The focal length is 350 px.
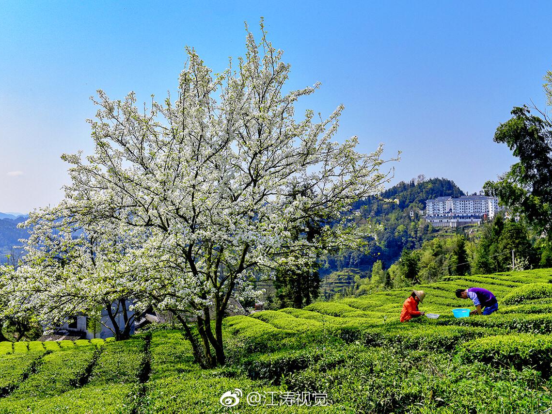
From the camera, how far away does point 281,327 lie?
14636 millimetres

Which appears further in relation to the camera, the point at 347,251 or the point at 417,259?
the point at 417,259

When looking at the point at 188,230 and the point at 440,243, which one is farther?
the point at 440,243

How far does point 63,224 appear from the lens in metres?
9.27

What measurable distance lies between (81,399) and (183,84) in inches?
288

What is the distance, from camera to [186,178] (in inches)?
326

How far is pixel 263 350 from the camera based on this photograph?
10.2 metres

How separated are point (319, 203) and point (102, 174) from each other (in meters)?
5.76

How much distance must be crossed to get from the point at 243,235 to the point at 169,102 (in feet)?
13.2

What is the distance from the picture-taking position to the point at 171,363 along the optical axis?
425 inches

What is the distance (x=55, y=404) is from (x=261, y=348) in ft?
17.5

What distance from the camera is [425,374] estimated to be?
219 inches

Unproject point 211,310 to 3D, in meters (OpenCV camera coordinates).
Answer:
(-4.95, 7.92, 26.56)

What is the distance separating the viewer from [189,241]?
8.27 meters

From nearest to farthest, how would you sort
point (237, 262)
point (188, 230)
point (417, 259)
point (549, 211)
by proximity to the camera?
point (188, 230)
point (237, 262)
point (549, 211)
point (417, 259)

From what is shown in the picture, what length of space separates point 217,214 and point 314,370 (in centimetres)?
429

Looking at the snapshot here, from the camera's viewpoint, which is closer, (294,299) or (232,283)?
(232,283)

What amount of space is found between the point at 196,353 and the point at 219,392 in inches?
181

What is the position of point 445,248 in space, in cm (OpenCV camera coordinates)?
(3677, 899, 7600)

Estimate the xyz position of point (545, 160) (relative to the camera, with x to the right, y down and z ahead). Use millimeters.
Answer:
(19392, -3338, 25190)

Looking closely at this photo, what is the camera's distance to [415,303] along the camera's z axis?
400 inches

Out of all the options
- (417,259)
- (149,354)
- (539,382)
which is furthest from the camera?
(417,259)

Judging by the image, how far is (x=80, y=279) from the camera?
9.37 metres
